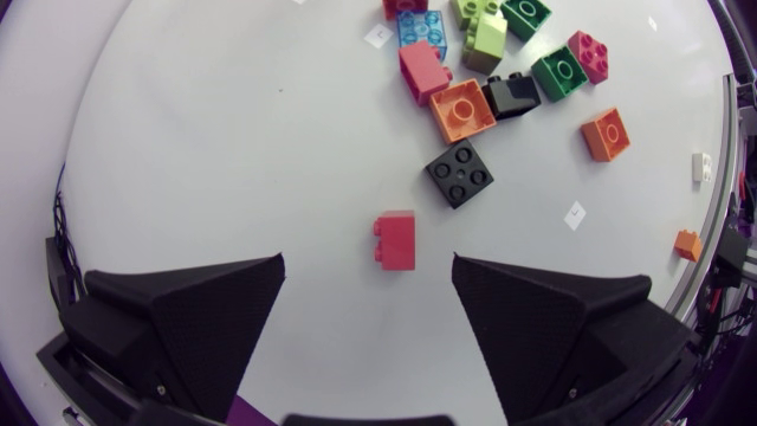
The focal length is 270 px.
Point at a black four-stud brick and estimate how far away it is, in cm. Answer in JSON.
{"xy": [460, 174], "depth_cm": 15.3}
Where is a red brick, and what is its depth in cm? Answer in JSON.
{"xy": [396, 240], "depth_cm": 14.8}
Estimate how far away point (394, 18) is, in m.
0.167
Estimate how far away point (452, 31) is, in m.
0.164
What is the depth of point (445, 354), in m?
0.178
